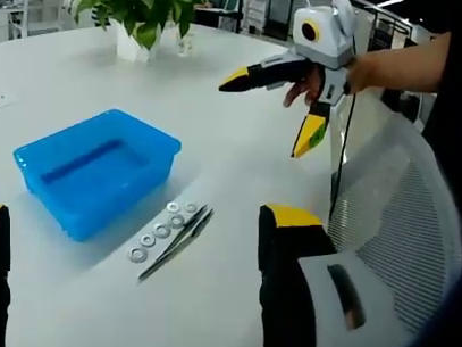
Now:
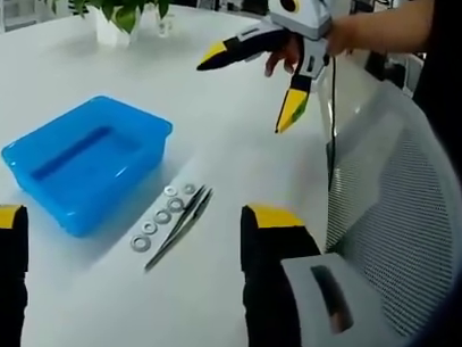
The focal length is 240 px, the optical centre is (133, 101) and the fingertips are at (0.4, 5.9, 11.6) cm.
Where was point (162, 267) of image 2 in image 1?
[156, 279]
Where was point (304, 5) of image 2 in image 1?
[324, 33]
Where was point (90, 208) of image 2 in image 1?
[93, 215]
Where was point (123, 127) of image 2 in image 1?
[134, 142]
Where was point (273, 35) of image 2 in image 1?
[295, 65]
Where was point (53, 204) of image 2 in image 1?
[59, 207]
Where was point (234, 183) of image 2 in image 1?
[237, 206]
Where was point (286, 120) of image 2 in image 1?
[303, 144]
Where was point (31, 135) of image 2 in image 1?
[44, 140]
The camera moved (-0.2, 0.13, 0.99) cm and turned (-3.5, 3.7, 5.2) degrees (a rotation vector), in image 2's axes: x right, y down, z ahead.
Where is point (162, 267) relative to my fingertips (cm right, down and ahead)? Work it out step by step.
Same point in image 1: (156, 279)
Lens distortion: too large to triangulate
Depth by eye: about 17.6 cm
Right of the camera: about 2.6 cm
Down from the camera: about 14.8 cm
From the fingertips = (right, down, depth) - fingertips = (2.6, 14.8, 17.6) - (0.4, 5.9, 11.6) = (2.2, 8.9, 6.0) cm
Would closing now pinch that exact spot? no
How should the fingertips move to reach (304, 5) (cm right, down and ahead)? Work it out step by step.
Same point in image 1: (324, 33)
Lens distortion: too large to triangulate
Depth by eye: about 19.7 cm
Right of the camera: about 18.6 cm
Down from the camera: about -10.4 cm
From the fingertips = (right, down, depth) - fingertips = (18.6, -10.4, 19.7) - (0.4, 5.9, 11.6) = (18.2, -16.3, 8.1) cm
Would closing now pinch that exact spot? no
